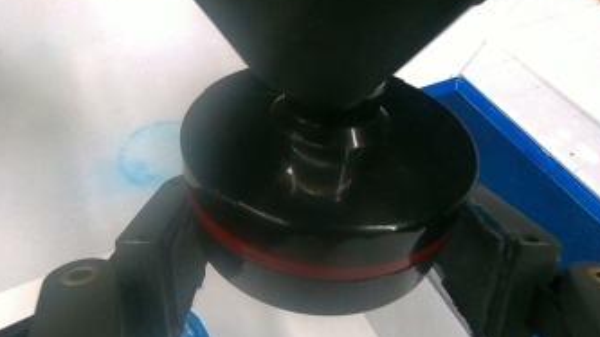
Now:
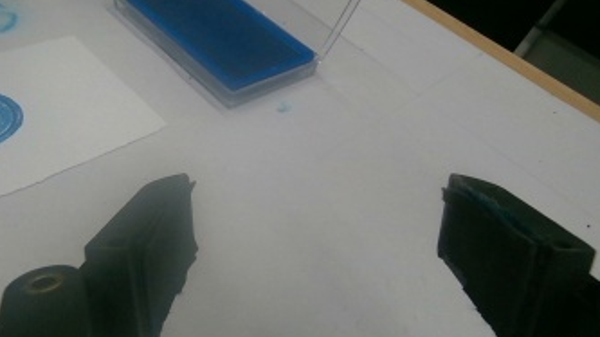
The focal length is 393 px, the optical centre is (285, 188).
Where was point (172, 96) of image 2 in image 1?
[416, 321]
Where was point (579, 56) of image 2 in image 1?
out of view
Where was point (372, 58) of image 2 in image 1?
out of view
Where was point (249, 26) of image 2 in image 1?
[534, 181]
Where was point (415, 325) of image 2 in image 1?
out of view
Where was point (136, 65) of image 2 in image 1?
hidden
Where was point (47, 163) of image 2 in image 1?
out of view
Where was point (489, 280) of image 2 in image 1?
on the gripper
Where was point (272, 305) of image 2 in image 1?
out of view
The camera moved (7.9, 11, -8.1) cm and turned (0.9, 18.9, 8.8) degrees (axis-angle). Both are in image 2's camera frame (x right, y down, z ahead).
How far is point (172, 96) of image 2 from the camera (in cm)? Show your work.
In image 1: (416, 321)
Lens distortion: small
With the camera's turn undone = (416, 321) rotated by (-0.9, -18.9, -8.8) degrees = (301, 309)
Disparity in y = 309 - 96 = 213 px
Pixels from centre = 309 - 188 = 121 px
Depth = (focal length · move down - pixels from centre · move ahead) / disparity = (393 · 11 - 121 · (-8.1)) / 213 = (4323 - (-980.1)) / 213 = 5303.1 / 213 = 24.9 cm
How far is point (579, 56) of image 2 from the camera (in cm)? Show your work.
In image 1: out of view, so can't triangulate
Depth by eye ≈ 141.7 cm
